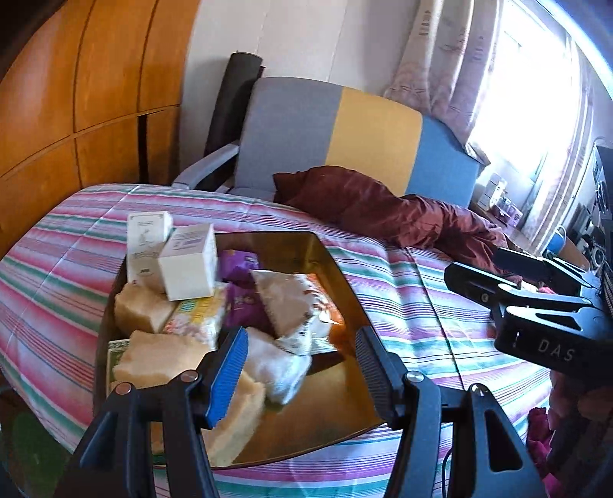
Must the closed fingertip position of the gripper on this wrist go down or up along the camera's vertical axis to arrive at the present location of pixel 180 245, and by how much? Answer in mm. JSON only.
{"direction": "up", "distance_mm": 55}

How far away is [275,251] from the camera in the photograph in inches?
13.77

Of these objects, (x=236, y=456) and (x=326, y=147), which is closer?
(x=236, y=456)

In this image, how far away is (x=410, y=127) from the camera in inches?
30.79

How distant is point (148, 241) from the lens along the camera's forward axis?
0.751ft

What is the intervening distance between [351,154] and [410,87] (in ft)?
1.64

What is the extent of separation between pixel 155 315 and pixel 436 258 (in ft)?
1.77

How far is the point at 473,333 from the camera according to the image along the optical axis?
323 millimetres

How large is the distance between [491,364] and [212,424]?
1.390ft

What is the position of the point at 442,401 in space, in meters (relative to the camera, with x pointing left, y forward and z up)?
(-0.050, 0.062, -0.049)

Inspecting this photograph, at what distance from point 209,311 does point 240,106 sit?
1.01 metres

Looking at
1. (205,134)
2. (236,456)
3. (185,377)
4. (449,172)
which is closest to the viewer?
(185,377)

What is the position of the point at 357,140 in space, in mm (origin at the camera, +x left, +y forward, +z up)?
(-224, 839, 501)

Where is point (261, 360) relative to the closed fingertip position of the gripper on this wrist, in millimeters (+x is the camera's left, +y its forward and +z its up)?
(35, 60, -48)

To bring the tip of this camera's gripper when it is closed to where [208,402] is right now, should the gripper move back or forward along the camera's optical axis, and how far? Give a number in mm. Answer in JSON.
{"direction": "back", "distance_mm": 65}

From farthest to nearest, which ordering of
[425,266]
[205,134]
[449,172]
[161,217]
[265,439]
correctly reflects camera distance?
[205,134] → [449,172] → [425,266] → [161,217] → [265,439]

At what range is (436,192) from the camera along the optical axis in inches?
35.05

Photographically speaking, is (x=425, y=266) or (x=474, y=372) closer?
(x=474, y=372)

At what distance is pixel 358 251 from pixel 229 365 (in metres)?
0.37

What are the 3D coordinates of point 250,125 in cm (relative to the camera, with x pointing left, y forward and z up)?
(21.7, 84.9, 58.3)

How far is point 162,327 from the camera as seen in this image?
0.19 m

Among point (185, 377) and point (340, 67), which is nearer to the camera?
point (185, 377)

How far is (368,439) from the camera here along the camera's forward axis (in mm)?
182

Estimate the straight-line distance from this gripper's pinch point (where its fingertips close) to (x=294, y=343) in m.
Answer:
0.08

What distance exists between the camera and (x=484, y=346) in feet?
1.00

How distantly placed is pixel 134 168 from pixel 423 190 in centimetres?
126.4

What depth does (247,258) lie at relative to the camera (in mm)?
308
